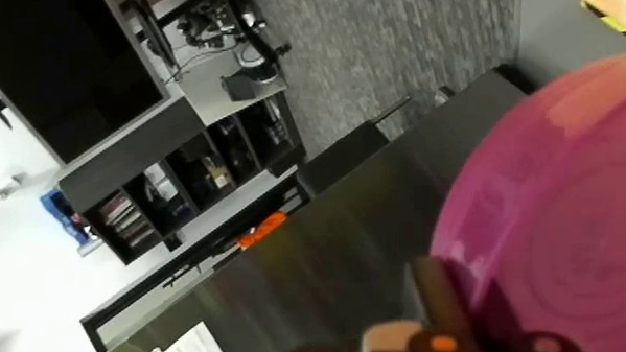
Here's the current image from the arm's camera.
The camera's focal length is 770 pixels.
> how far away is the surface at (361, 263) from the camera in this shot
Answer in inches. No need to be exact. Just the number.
92
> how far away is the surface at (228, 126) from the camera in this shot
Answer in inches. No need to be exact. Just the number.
200
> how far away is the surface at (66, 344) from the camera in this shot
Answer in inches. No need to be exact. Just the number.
235
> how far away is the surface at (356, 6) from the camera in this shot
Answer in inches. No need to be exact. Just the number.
136
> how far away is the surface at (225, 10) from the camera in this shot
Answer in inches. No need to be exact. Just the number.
192
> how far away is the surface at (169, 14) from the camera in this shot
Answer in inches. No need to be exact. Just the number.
189
